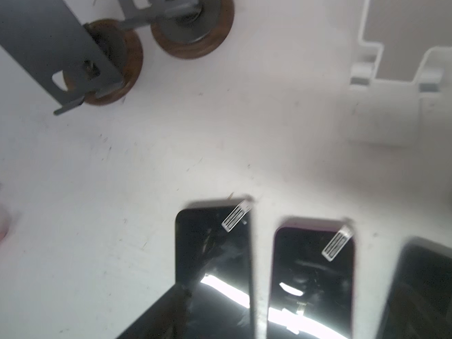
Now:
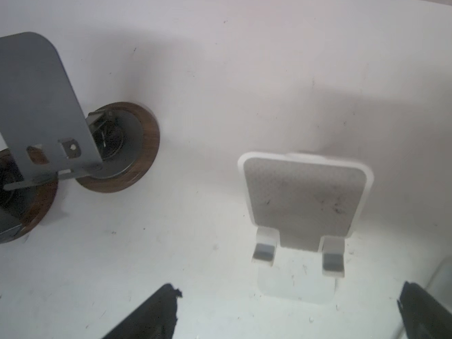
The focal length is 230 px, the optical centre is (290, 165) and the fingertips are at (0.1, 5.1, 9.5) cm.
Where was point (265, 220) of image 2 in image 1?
[374, 32]
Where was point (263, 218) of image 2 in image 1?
[373, 28]
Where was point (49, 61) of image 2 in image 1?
out of view
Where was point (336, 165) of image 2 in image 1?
out of view
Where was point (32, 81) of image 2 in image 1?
out of view
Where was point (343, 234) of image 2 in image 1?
out of view
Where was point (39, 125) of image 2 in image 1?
out of view
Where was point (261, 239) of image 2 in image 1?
[357, 70]
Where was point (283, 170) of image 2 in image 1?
out of view
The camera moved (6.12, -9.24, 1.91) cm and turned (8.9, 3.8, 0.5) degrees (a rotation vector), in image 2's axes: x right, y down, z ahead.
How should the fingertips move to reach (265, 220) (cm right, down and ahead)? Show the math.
Match in image 1: (374, 32)
Lens distortion: small, but non-square pixels can throw off triangulation
Depth: about 15.0 cm
Right of the camera: about -1.6 cm
Down from the camera: about 3.4 cm
Offset = (right, down, depth) - fingertips = (-1.6, 3.4, 15.0) - (0.1, 5.1, 9.5) = (-1.7, -1.7, 5.5) cm
Between the fingers? no
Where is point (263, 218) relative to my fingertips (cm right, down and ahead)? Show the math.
Match in image 1: (373, 28)
Lens distortion: small, but non-square pixels can throw off triangulation
Depth: about 14.9 cm
Right of the camera: about -1.8 cm
Down from the camera: about 3.2 cm
Offset = (right, down, depth) - fingertips = (-1.8, 3.2, 14.9) - (0.1, 5.1, 9.5) = (-1.9, -1.9, 5.4) cm
Between the fingers? no
